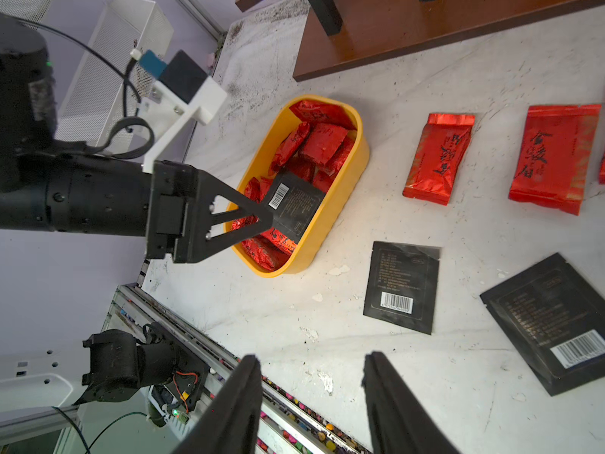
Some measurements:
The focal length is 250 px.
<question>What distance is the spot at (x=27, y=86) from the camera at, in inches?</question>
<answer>around 5.2 inches</answer>
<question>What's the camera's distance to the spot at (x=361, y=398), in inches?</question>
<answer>around 11.8 inches</answer>
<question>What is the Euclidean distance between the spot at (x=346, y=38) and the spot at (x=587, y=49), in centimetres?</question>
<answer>around 31.0 centimetres</answer>
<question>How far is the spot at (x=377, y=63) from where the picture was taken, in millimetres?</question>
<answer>around 400 millimetres</answer>
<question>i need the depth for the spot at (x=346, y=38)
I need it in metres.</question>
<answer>around 0.428 metres</answer>
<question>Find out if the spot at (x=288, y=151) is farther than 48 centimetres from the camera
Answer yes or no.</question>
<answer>no</answer>
